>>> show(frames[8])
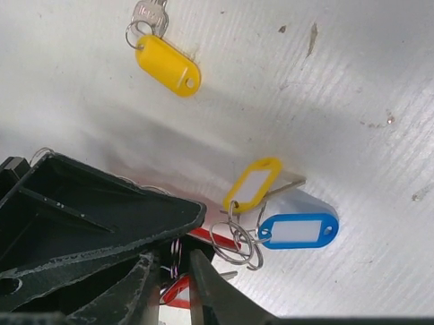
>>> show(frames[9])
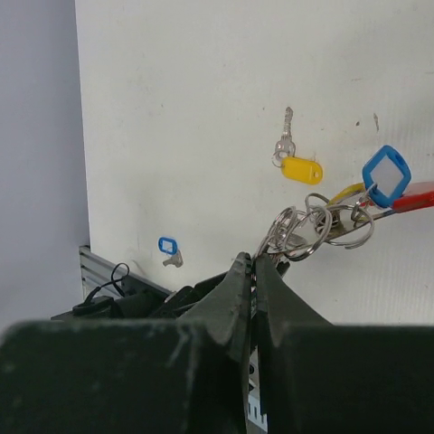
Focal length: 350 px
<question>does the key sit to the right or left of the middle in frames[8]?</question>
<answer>left</answer>
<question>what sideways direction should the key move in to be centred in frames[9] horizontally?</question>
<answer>left</answer>
